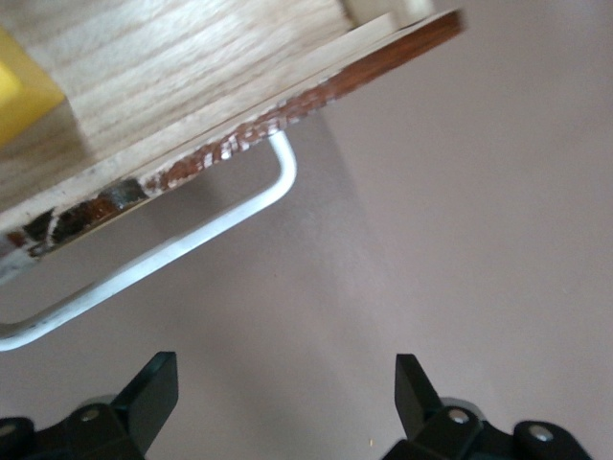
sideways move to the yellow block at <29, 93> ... 10.7 cm to the left
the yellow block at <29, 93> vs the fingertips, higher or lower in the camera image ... higher
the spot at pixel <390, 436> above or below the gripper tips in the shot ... below
